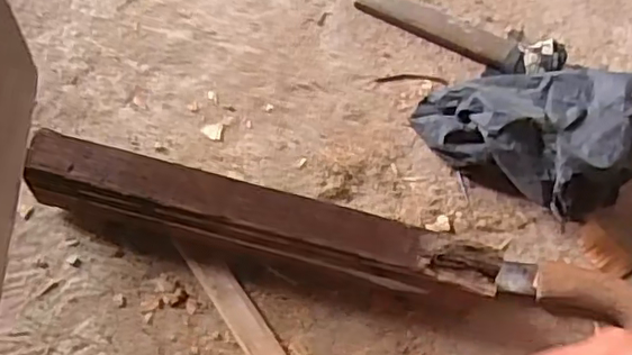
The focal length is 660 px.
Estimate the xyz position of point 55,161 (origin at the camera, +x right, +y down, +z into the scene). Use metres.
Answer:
(-0.224, -0.014, 0.570)

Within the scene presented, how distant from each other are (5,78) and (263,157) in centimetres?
55.0

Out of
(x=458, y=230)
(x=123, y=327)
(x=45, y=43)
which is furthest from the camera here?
(x=45, y=43)

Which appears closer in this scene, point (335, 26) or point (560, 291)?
point (560, 291)

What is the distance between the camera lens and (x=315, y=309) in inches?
23.34

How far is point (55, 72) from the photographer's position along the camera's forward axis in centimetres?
70.9

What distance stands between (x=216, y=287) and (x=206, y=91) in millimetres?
231

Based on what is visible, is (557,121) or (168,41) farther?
(168,41)

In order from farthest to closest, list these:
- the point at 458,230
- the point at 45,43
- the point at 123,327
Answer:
the point at 45,43 > the point at 458,230 > the point at 123,327

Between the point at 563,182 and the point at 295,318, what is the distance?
0.269m

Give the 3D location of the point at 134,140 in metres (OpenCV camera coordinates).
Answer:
(-0.184, -0.037, 0.672)

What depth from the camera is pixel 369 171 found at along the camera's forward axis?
0.674 meters

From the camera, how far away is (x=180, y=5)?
78.1 centimetres

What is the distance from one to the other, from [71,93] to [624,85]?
560 millimetres

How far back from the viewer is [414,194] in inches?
26.13

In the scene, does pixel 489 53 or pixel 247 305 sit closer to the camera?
pixel 247 305

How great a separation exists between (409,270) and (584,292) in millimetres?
171

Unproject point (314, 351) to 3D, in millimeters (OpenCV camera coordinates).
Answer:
(-1, 150, 572)

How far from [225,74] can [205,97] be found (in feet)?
0.122

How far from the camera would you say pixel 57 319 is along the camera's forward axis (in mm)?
576

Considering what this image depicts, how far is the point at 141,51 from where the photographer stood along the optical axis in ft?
2.426

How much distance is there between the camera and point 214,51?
748 mm

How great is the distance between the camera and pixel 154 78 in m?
0.723
